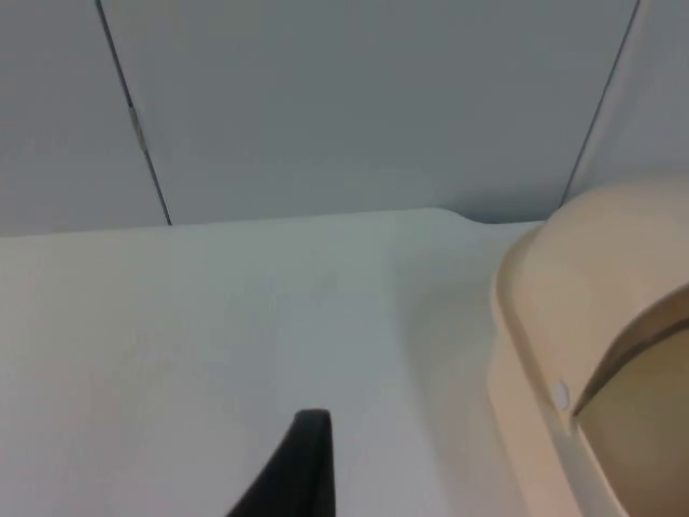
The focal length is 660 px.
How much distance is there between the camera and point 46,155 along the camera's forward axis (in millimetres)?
560

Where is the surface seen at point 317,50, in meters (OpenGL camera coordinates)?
(-0.024, 0.168, -0.504)

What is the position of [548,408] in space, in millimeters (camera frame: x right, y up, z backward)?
(115, -79, -382)

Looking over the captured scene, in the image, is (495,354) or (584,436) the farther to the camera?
(495,354)

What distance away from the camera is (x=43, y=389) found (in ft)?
1.749

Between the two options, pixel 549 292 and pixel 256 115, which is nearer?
pixel 549 292

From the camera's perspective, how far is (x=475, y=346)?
56.4 centimetres

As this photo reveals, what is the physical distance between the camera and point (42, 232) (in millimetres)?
636

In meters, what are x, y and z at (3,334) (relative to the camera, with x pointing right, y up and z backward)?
(-0.293, -0.054, -0.566)

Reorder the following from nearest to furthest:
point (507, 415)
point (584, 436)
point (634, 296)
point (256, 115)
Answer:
point (634, 296) < point (584, 436) < point (507, 415) < point (256, 115)

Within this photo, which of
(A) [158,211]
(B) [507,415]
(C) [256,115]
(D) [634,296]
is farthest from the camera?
(A) [158,211]

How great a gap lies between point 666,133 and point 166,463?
20.58 inches

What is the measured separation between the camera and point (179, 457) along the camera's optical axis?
1.633 feet

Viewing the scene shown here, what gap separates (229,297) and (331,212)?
137 mm

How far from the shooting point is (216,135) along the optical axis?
56.1cm

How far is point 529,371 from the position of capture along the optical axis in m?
0.399

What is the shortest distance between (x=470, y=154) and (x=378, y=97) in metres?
0.115

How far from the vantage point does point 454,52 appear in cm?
52.0

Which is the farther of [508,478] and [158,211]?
[158,211]

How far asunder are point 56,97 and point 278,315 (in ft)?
0.810

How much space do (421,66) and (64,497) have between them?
420mm

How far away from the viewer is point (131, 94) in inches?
20.43
